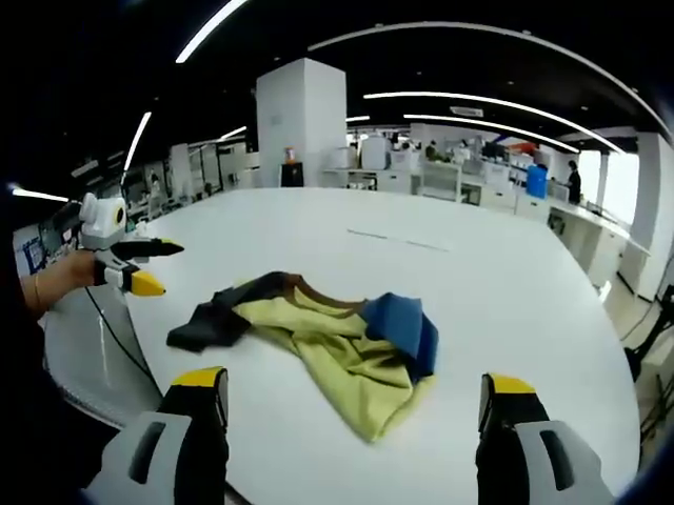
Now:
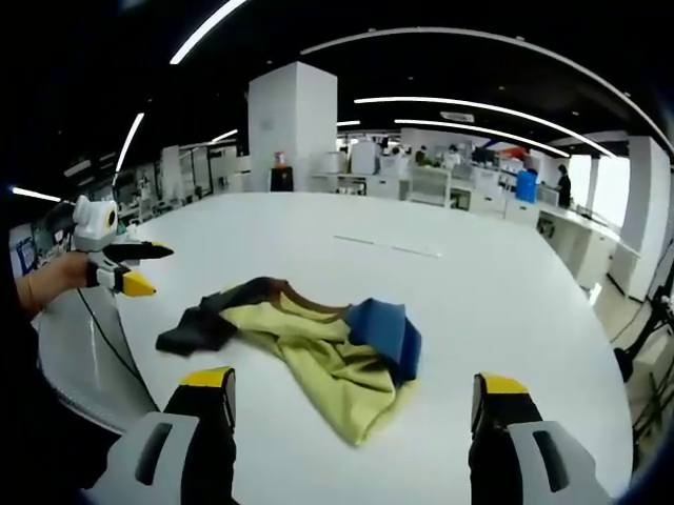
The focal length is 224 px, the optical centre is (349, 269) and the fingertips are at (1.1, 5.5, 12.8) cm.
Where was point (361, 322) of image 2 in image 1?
[378, 317]
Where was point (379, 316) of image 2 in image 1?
[397, 311]
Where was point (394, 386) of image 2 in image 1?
[411, 382]
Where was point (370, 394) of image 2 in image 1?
[387, 389]
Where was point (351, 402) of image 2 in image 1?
[367, 398]
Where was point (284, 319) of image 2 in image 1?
[299, 314]
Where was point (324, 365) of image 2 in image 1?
[340, 361]
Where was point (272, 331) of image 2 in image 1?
[286, 327]
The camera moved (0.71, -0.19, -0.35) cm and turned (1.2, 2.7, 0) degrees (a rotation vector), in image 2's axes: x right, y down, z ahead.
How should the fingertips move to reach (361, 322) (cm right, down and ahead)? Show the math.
Same point in image 1: (378, 317)
Lens distortion: small
Corrected for the turn = (378, 317) rotated by (-1.2, -2.7, 0) degrees = (367, 322)
Parallax in x = 367 - 361 = 6 px, too small to triangulate
Depth by eye ≈ 22.1 cm
Right of the camera ≈ 1.3 cm
Down from the camera ≈ 5.4 cm
From the fingertips = (right, down, depth) - fingertips = (1.3, 5.4, 22.1) - (1.1, 5.5, 12.8) = (0.2, -0.1, 9.3) cm
Is that point where the fingertips would close? no
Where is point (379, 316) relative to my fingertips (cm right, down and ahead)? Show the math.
Same point in image 1: (397, 311)
Lens distortion: small
Corrected for the turn = (397, 311) rotated by (-1.2, -2.7, 0) degrees = (386, 315)
Parallax in x = 386 - 379 = 7 px, too small to triangulate
Depth by eye ≈ 22.4 cm
Right of the camera ≈ 3.1 cm
Down from the camera ≈ 4.9 cm
From the fingertips = (right, down, depth) - fingertips = (3.1, 4.9, 22.4) - (1.1, 5.5, 12.8) = (2.0, -0.6, 9.6) cm
Is that point where the fingertips would close? no
